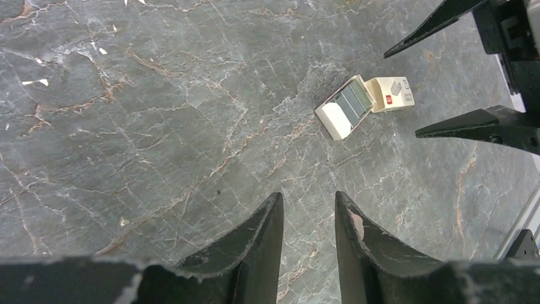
Query: Would moving the gripper 0.29 m in its pointing direction leave it still before the box at pixel (380, 94)?
1) No
2) Yes
Result: 1) No
Query: Which way is the box at pixel (380, 94), left or right of the gripper jaws?
1) left
2) right
Result: 2) right
